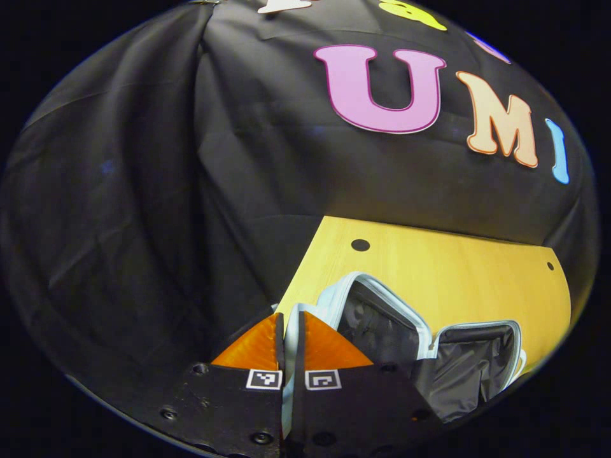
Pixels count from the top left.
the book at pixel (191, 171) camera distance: can't see any book
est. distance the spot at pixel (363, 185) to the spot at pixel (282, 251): 0.414 meters
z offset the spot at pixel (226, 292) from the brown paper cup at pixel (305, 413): brown paper cup not visible
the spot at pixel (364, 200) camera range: 0.607 meters
